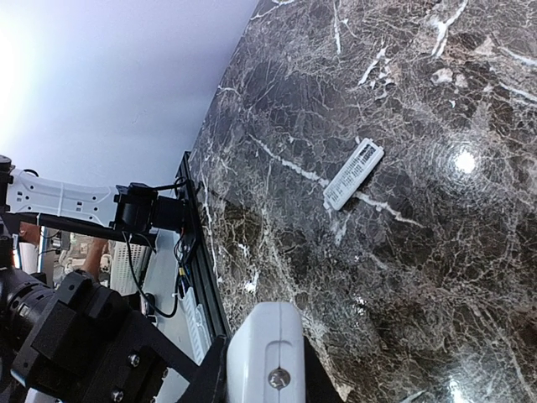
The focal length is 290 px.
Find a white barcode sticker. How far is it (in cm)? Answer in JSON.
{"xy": [367, 154], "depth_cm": 19.5}
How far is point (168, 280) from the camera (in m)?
0.60
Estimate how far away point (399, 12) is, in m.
0.18
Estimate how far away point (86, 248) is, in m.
0.96
